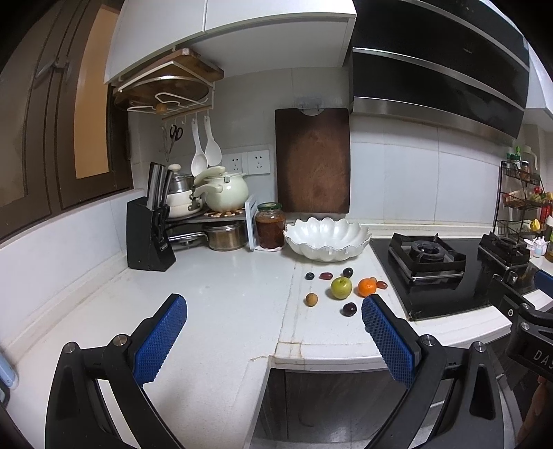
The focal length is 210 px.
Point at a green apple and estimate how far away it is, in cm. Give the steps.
Pixel: (340, 287)
Endpoints: (333, 295), (349, 279)
Size in the image = sqrt((349 - 333)^2 + (295 - 279)^2) = 23 px
Actual size ≈ 4.9 cm
Depth = focal length * actual size / size in the image = 210 * 4.9 / 23 = 44.7 cm
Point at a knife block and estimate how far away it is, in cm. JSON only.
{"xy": [150, 253], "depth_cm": 58.0}
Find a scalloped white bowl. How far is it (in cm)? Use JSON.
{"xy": [325, 240], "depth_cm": 75.0}
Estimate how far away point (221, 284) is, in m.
0.532
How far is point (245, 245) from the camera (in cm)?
77.0
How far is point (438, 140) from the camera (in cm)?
60.7
